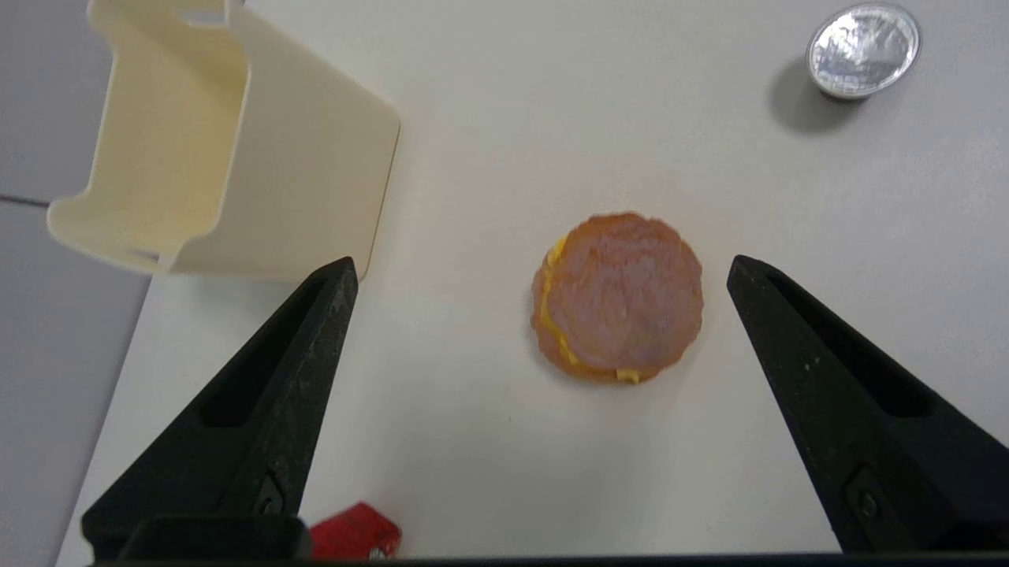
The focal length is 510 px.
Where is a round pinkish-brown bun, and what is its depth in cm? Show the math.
Location: (619, 297)
Edge pixels: (532, 298), (702, 298)
Apparent size = 702 - 532 = 170 px
True size ~ 7.2 cm
Depth = focal length * true size / apparent size = 510 * 7.2 / 170 = 21.6 cm
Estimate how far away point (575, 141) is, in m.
0.270
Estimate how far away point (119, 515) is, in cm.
6.2
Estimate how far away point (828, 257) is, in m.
0.216
